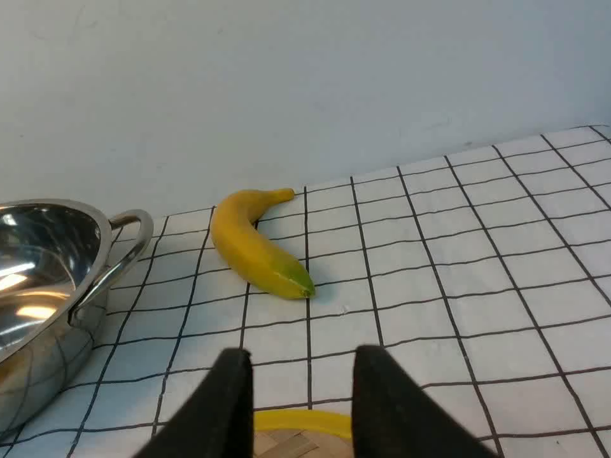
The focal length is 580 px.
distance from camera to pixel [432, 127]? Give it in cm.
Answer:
58 cm from the camera.
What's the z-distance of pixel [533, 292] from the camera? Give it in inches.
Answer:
15 in.
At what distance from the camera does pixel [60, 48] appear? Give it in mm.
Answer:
About 515 mm from the camera.
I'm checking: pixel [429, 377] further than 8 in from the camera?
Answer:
yes
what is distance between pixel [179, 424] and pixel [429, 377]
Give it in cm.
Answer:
About 28 cm apart.
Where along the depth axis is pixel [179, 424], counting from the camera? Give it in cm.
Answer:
I'd say 8 cm.
